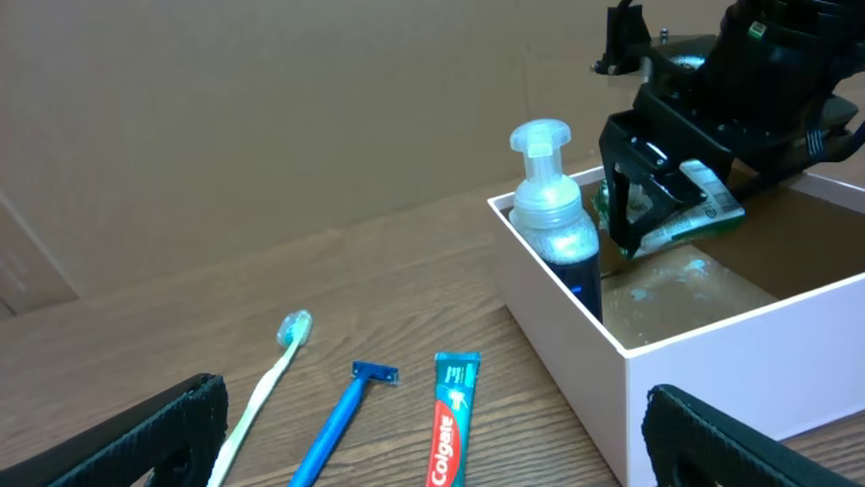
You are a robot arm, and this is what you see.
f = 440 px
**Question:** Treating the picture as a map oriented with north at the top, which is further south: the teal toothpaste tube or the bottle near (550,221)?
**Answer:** the teal toothpaste tube

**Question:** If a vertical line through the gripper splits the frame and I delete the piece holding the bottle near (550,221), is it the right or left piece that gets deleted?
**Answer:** right

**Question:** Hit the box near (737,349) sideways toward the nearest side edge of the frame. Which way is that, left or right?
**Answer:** right

